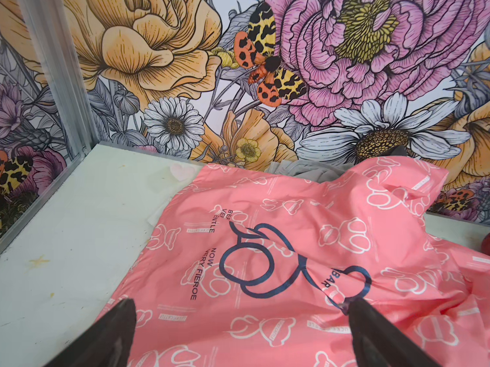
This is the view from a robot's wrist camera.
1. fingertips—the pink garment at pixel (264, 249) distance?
16.4 cm
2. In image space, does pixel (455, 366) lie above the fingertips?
no
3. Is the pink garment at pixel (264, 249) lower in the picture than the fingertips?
no
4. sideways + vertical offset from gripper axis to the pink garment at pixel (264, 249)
2.8 cm to the right, 8.7 cm down
